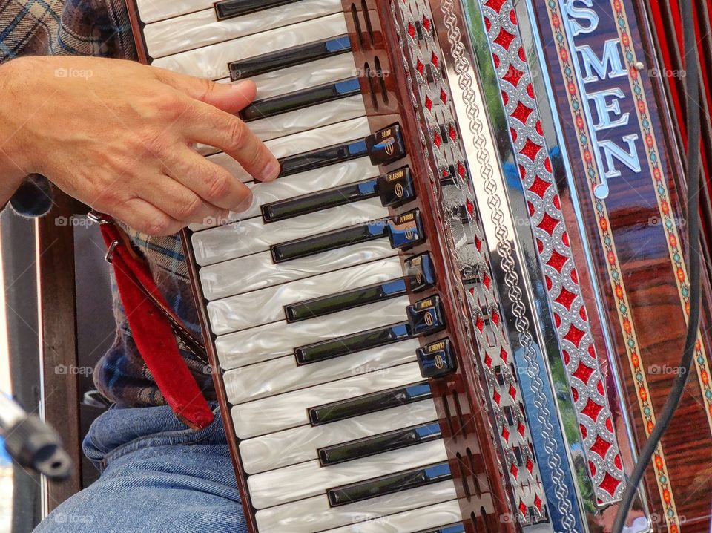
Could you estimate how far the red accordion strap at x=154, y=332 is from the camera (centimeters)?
It's 67.0cm away.
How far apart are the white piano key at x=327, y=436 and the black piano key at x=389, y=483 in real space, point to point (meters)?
Close to 0.043m.
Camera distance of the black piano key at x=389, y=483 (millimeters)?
603mm or so.
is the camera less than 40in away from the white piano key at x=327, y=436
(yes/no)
yes
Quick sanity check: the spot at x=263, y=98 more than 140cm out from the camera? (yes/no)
no
